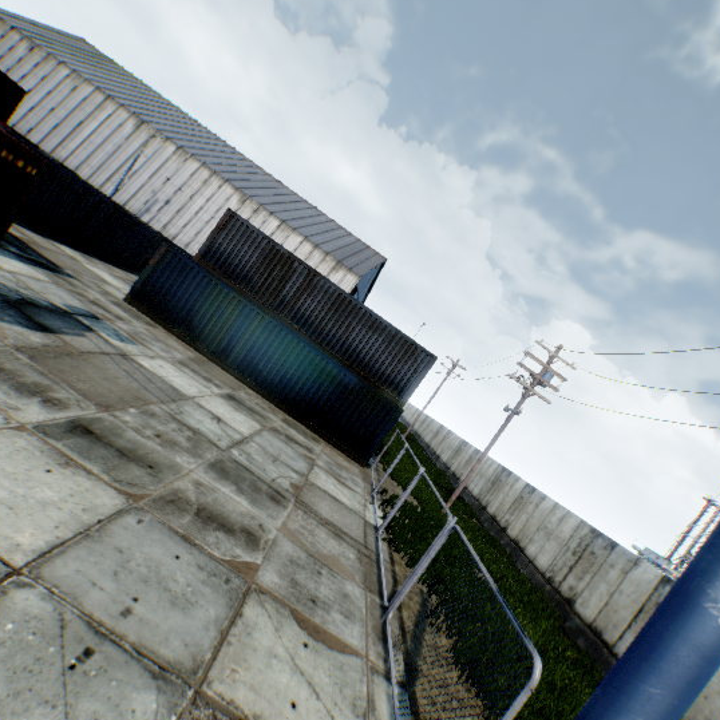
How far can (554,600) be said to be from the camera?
15.9 meters

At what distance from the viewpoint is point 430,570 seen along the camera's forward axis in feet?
35.2

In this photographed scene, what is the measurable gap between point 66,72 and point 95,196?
36288 mm

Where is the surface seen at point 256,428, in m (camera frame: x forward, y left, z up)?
(13.20, 3.19, -2.17)

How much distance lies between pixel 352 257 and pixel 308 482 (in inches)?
1616

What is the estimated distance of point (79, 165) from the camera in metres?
44.9

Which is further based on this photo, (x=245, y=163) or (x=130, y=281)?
(x=245, y=163)

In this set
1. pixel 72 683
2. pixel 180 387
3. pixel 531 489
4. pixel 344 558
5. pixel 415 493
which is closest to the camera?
pixel 72 683

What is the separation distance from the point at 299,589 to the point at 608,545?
13989 mm

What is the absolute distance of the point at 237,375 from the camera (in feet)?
59.5

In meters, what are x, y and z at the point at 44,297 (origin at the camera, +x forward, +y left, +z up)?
(11.94, 8.51, 1.64)

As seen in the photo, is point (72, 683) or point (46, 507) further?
point (46, 507)

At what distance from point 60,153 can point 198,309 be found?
3968cm

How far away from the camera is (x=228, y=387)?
1588cm

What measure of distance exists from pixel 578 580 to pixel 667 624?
16822 mm

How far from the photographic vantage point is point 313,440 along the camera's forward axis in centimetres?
1675

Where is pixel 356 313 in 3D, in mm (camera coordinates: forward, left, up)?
(20758, 144, 2146)

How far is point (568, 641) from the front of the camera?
42.6ft

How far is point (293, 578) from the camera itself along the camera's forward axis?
6.68 m

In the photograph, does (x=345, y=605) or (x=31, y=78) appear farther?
(x=31, y=78)

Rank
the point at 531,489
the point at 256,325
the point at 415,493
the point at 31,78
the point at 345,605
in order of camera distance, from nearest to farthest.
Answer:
the point at 345,605, the point at 256,325, the point at 415,493, the point at 531,489, the point at 31,78

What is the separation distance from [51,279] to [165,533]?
39.7 ft

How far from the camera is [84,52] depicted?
54.3 metres
